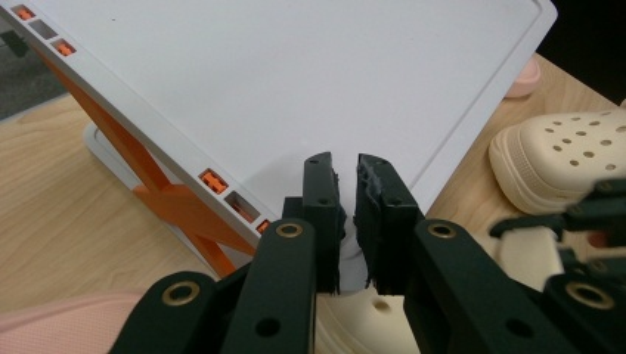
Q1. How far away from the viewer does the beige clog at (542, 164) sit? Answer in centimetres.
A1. 29.3 centimetres

